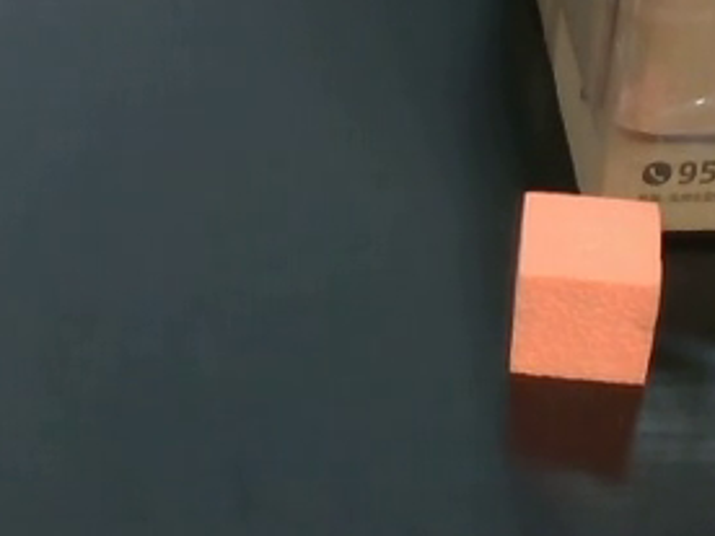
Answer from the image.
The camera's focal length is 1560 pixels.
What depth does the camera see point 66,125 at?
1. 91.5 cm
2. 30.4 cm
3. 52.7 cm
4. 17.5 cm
3

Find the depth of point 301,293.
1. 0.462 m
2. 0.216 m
1

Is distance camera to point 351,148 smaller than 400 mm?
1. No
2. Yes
1

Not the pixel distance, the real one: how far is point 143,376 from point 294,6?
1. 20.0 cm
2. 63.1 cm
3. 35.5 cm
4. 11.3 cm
1

